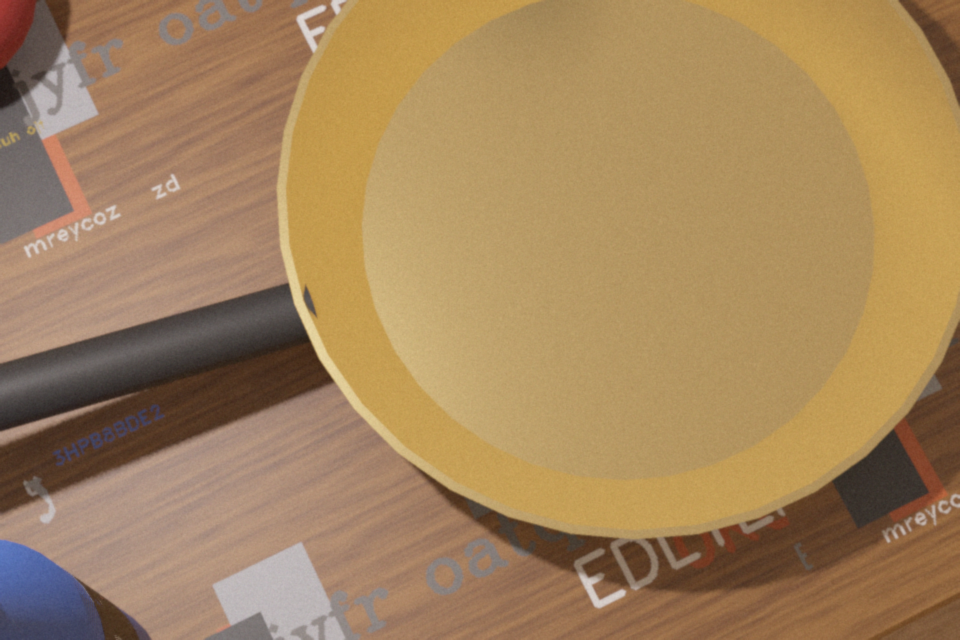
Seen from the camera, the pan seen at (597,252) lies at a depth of 27.7 inches.
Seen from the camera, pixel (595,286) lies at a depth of 27.6 inches.
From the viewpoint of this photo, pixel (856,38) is 27.6 inches away.
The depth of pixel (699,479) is 26.5 inches.
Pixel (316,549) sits 26.7 inches from the camera.
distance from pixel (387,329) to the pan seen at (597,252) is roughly 3.2 inches
